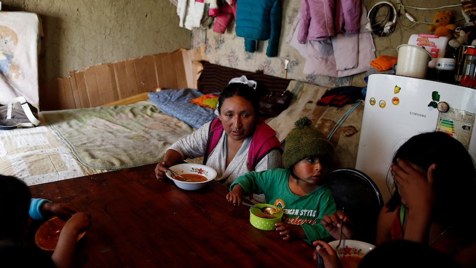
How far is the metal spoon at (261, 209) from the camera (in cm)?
117.2
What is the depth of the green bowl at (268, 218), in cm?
106.4
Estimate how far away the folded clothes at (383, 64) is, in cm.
234.4
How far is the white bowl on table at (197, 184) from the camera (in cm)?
147.9
